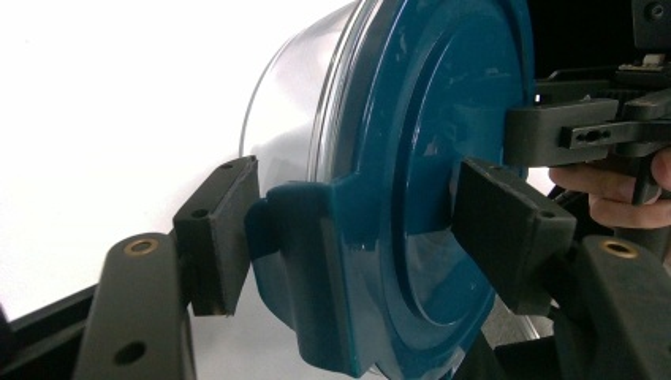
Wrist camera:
- Give the depth of pixel (x=57, y=276) relative to the camera. Round it. Use a full sentence.
- Looking through the camera, pixel (x=57, y=276) is about 5 in away.
- How far away from the viewer does pixel (x=151, y=111) sit? Round it. Use a full sentence.
- Pixel (x=151, y=111) sits 6 in from the camera.
- For pixel (x=581, y=292) and pixel (x=24, y=129), whose distance to the camera is larger? Use a full sentence.
- Of pixel (x=581, y=292) and pixel (x=24, y=129), the more distant from the viewpoint is pixel (x=24, y=129).
- In the actual world, pixel (x=24, y=129) is how far from pixel (x=431, y=250)? Round it. Use a full sentence.
- Pixel (x=24, y=129) and pixel (x=431, y=250) are 6 in apart.
- Tell me if pixel (x=401, y=236) is farther away than pixel (x=651, y=87).
- No
- If I'm looking through this camera, how far away is pixel (x=431, y=250)? Round it. Use a full sentence.
- Pixel (x=431, y=250) lies at roughly 4 in from the camera.
- How long would a straight line from pixel (x=651, y=87) to pixel (x=57, y=276) be? Round it. Tell me briefly.
- Straight-line distance, pixel (x=651, y=87) to pixel (x=57, y=276): 11 in.
- I need the actual distance from pixel (x=151, y=111) to pixel (x=401, y=236), not the on-screen one. Round it. Use a full sentence.
- The straight-line distance between pixel (x=151, y=111) and pixel (x=401, y=236) is 5 in.
